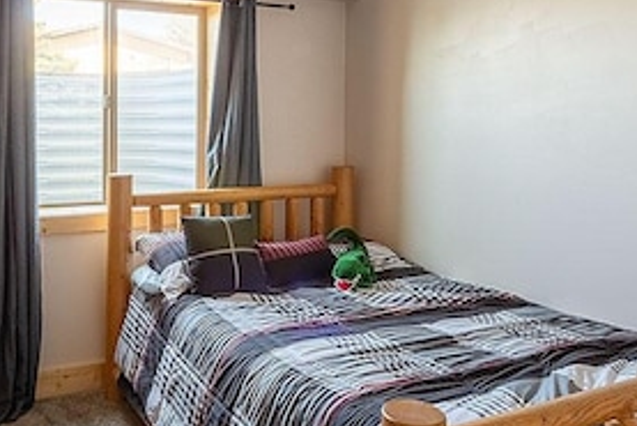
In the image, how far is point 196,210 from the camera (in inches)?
136

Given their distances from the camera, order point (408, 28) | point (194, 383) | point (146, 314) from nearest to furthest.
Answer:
point (194, 383) < point (146, 314) < point (408, 28)

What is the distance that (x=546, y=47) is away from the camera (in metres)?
2.83

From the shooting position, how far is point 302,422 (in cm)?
189

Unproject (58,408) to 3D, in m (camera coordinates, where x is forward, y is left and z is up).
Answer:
(2.96, 1.24, -0.93)

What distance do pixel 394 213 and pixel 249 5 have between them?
1358mm

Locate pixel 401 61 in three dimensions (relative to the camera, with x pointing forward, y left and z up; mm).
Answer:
(3547, -410, 811)

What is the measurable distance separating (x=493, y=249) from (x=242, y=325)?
1.26m

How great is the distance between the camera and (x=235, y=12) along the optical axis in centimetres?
339

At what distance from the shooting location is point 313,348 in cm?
225

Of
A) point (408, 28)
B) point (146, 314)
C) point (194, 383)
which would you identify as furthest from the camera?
point (408, 28)

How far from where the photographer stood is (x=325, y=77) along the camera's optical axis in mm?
3837

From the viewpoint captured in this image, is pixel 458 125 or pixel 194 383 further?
pixel 458 125

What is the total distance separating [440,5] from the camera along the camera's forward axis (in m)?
3.29

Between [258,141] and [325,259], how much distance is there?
762mm

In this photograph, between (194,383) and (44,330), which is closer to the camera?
(194,383)

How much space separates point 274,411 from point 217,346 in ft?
1.54

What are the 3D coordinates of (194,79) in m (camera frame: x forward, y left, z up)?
(3.55, 0.71, 0.75)

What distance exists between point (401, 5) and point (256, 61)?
2.65ft

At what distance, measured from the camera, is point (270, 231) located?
3.56 m

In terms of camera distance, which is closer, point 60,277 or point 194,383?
point 194,383

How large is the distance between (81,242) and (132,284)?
0.34 meters

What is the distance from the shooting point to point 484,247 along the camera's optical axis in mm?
3164
